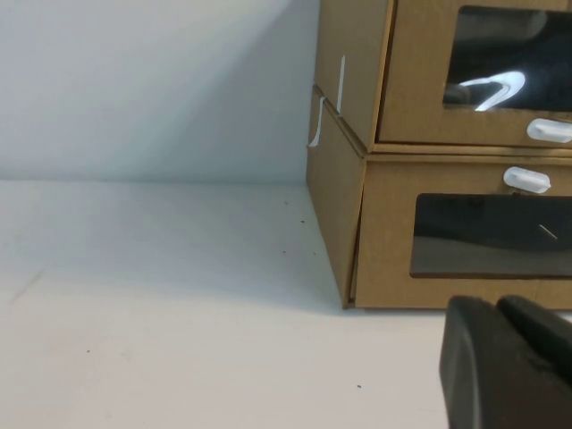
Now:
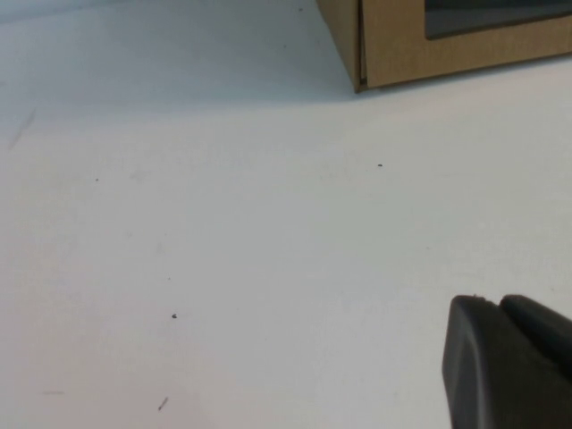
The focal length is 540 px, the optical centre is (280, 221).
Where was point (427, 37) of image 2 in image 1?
[411, 275]
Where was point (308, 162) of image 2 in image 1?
[292, 369]
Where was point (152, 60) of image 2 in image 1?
[163, 242]
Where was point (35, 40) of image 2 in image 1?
[59, 203]
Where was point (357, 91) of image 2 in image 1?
[344, 307]
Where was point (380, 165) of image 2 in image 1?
[359, 386]
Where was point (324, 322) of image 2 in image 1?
out of view
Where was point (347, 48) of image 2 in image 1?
[340, 268]
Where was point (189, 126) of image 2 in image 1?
[185, 311]
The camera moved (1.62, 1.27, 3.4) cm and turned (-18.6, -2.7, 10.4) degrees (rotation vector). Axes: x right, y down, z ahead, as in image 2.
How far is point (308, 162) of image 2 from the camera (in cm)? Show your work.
Match in image 1: (292, 369)
Lens distortion: small
With the camera's turn undone = (292, 369) rotated by (18.6, 2.7, -10.4) degrees = (327, 184)
Shift in y = 184 − 162 = 22 px
Pixels from centre = 184 − 221 = -37 px
Depth = (focal length × move down − pixels from centre × move ahead) / shift = (540 × 1.27 − (-37) × 3.4) / 22 = (685.8 − (-125.8)) / 22 = 811.6 / 22 = 36.9 cm
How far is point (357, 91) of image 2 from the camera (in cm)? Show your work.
Match in image 1: (344, 307)
Lens distortion: small
With the camera's turn undone = (344, 307) rotated by (18.6, 2.7, -10.4) degrees = (369, 115)
Shift in y = 115 − 91 = 24 px
Pixels from centre = 115 − 221 = -106 px
Depth = (focal length × move down − pixels from centre × move ahead) / shift = (540 × 1.27 − (-106) × 3.4) / 24 = (685.8 − (-360.4)) / 24 = 1046.2 / 24 = 43.6 cm
